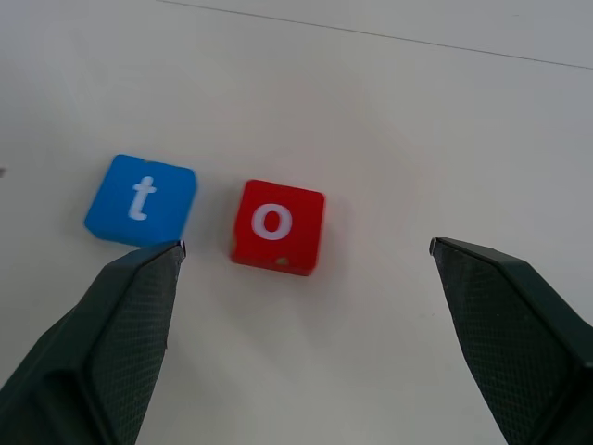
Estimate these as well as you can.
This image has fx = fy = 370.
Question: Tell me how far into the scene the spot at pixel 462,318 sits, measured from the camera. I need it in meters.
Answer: 0.086 meters.

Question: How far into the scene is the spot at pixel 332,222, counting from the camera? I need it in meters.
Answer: 0.156 meters.

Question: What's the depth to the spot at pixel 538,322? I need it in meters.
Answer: 0.062 meters.

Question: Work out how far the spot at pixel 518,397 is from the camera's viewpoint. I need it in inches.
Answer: 2.6 inches.

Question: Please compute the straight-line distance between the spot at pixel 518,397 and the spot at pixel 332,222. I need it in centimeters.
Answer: 9.9 centimeters.

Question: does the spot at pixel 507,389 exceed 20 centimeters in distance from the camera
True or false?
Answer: False.

